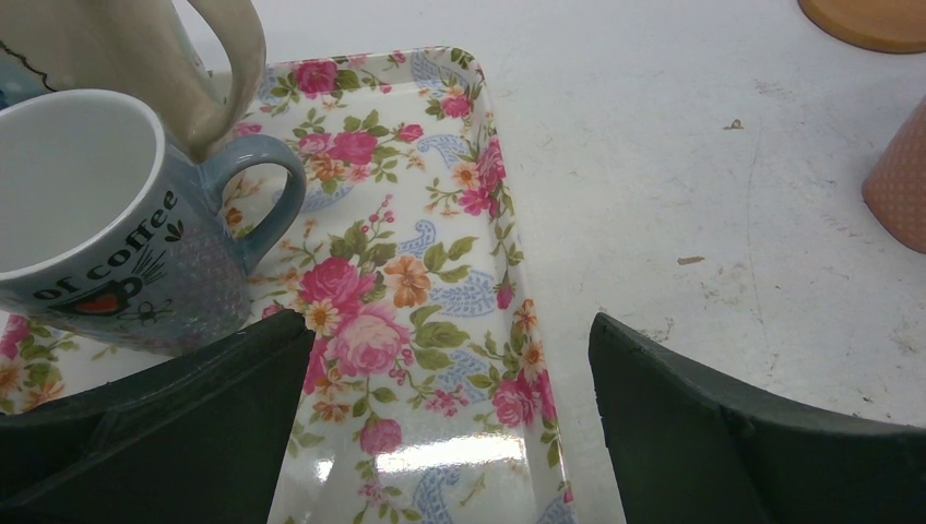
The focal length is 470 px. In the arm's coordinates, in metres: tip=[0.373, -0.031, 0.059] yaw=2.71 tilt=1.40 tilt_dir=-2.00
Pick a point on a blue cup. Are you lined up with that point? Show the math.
Blue cup: pixel (127, 266)
Going straight down, the gripper lands at: (450, 368)
Offset right in the image ~ -0.087 m
Offset up in the image ~ 0.004 m
Image right, in the arm's axes = (cos(yaw), sin(yaw)) = (cos(2.71), sin(2.71)) = (-0.908, 0.418)
Image up, in the arm's axes = (-sin(yaw), cos(yaw)) = (-0.418, -0.908)
Move = offset right * image right + offset up * image up = -0.087 * (-0.908, 0.418) + 0.004 * (-0.418, -0.908) = (0.077, -0.040) m
New position = tip + move = (0.373, -0.031) + (0.077, -0.040) = (0.450, -0.071) m
Length of the move = sqrt(0.077**2 + (-0.040)**2) = 0.087 m
Lined up (within 0.02 m)? 0.087 >= 0.02, so no
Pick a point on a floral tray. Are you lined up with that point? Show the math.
Floral tray: pixel (426, 437)
Going straight down, the gripper lands at: (450, 368)
Offset right in the image ~ -0.009 m
Offset up in the image ~ -0.026 m
Image right, in the arm's axes = (cos(yaw), sin(yaw)) = (cos(2.71), sin(2.71)) = (-0.908, 0.418)
Image up, in the arm's axes = (-sin(yaw), cos(yaw)) = (-0.418, -0.908)
Move = offset right * image right + offset up * image up = -0.009 * (-0.908, 0.418) + (-0.026) * (-0.418, -0.908) = (0.019, 0.020) m
New position = tip + move = (0.373, -0.031) + (0.019, 0.020) = (0.392, -0.011) m
Length of the move = sqrt(0.019**2 + 0.020**2) = 0.028 m
Lined up (within 0.02 m)? 0.028 >= 0.02, so no
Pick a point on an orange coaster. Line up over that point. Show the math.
Orange coaster: pixel (876, 24)
Going straight down, the gripper lands at: (450, 368)
Offset right in the image ~ 0.249 m
Offset up in the image ~ 0.208 m
Image right, in the arm's axes = (cos(yaw), sin(yaw)) = (cos(2.71), sin(2.71)) = (-0.908, 0.418)
Image up, in the arm's axes = (-sin(yaw), cos(yaw)) = (-0.418, -0.908)
Move = offset right * image right + offset up * image up = 0.249 * (-0.908, 0.418) + 0.208 * (-0.418, -0.908) = (-0.313, -0.085) m
New position = tip + move = (0.373, -0.031) + (-0.313, -0.085) = (0.060, -0.116) m
Length of the move = sqrt((-0.313)**2 + (-0.085)**2) = 0.324 m
Lined up to begin with (within 0.02 m)? 0.324 >= 0.02, so no
